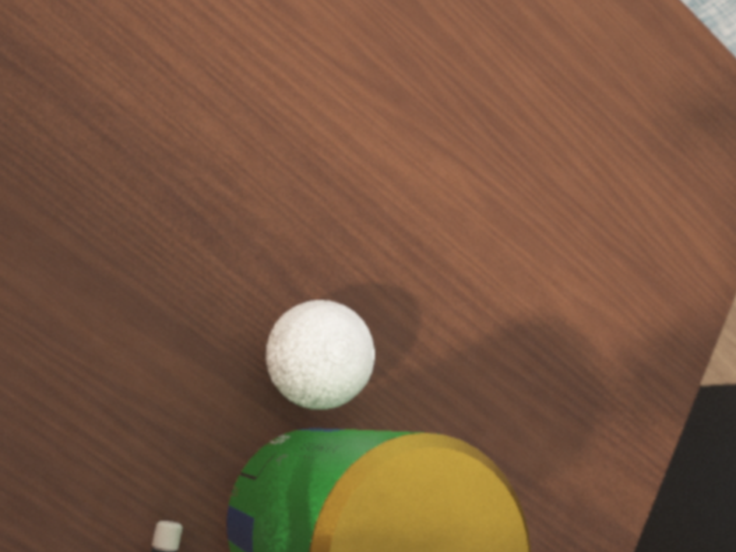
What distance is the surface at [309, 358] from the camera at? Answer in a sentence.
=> The range from the camera to the surface at [309, 358] is 26.3 cm.
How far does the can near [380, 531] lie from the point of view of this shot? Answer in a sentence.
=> The z-distance from the camera to the can near [380, 531] is 19.0 cm.
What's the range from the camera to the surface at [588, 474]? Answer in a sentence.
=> Judging by eye, the surface at [588, 474] is 35.9 cm from the camera.
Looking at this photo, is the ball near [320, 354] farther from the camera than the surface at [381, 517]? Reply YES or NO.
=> YES
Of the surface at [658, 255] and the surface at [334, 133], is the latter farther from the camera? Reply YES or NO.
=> NO
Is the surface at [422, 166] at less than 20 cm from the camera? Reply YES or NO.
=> NO
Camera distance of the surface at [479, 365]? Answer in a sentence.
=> Seen from the camera, the surface at [479, 365] lies at a depth of 34.4 cm.
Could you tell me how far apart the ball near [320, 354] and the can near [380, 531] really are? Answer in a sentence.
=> The segment joining the ball near [320, 354] and the can near [380, 531] has a length of 8.7 cm.
